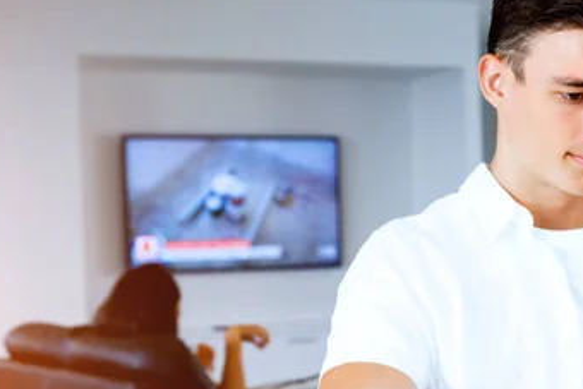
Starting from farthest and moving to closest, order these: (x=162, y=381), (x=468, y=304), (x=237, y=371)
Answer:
(x=237, y=371) > (x=162, y=381) > (x=468, y=304)

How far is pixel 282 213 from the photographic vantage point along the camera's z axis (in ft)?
24.1

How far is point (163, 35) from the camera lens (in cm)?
650

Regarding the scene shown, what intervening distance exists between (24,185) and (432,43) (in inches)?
93.3

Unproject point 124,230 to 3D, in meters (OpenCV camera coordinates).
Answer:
(-0.91, 0.20, 6.99)

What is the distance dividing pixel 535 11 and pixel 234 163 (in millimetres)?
5849

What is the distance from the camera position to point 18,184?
624cm

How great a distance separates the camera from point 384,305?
1.34 meters

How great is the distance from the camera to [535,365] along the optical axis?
134cm

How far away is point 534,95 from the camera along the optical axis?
1390 millimetres

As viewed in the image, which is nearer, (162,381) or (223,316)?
(162,381)

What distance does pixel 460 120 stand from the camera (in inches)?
284

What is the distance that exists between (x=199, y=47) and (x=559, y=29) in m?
5.26

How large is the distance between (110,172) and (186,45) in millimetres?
956

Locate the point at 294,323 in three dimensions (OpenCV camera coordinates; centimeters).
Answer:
(1, 74, 727)

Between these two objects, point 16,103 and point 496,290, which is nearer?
point 496,290

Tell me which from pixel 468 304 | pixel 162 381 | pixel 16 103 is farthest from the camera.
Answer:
pixel 16 103

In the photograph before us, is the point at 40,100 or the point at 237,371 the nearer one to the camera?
the point at 237,371

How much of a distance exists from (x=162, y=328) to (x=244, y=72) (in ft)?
10.6

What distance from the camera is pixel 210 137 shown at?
718cm

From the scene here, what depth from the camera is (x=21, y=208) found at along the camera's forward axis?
6.24 m

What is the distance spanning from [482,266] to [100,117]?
581 cm

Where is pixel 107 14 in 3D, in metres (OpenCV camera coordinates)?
(-0.92, -0.90, 6.40)
